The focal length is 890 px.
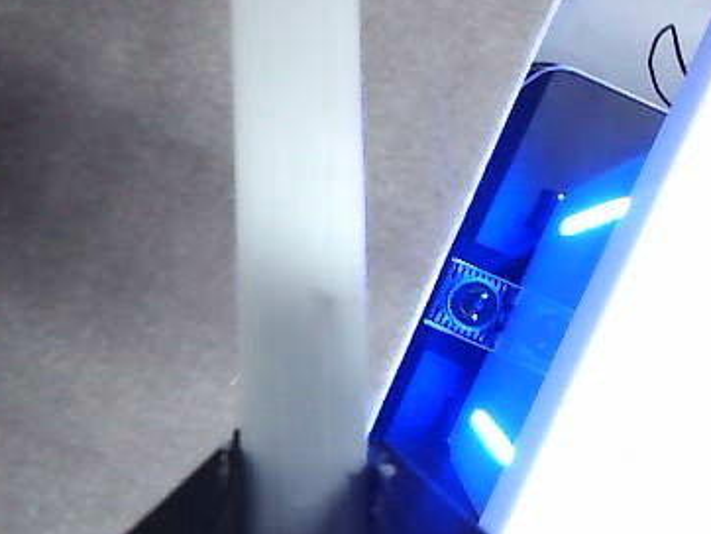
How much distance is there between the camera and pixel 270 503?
0.114 meters

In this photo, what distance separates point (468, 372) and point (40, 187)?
2.277 feet

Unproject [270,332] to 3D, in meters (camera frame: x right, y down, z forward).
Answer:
(-0.011, 0.008, 0.113)

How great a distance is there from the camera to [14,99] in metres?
0.257

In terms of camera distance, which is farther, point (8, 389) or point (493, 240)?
point (493, 240)

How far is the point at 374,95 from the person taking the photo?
269 mm

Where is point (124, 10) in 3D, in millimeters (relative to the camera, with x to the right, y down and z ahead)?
(-68, -75, 261)

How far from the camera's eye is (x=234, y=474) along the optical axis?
0.387ft

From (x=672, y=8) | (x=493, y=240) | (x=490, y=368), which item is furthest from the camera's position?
(x=672, y=8)

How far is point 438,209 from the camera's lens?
0.272 metres

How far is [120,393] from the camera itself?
0.262 metres

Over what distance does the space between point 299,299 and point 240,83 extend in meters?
0.028

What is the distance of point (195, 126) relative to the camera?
264mm

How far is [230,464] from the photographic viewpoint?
4.74 inches

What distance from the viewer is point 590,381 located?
273mm

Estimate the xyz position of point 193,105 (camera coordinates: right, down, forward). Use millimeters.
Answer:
(-48, -48, 263)

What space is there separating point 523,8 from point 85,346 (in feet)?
0.543

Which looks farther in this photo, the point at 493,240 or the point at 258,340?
the point at 493,240

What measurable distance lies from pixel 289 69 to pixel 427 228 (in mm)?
162

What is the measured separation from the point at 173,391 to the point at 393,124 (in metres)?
0.104

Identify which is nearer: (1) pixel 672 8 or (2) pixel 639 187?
(2) pixel 639 187

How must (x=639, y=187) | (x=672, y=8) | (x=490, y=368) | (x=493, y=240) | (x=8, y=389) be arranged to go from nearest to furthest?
(x=8, y=389)
(x=639, y=187)
(x=490, y=368)
(x=493, y=240)
(x=672, y=8)

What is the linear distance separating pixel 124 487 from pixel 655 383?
6.39 inches
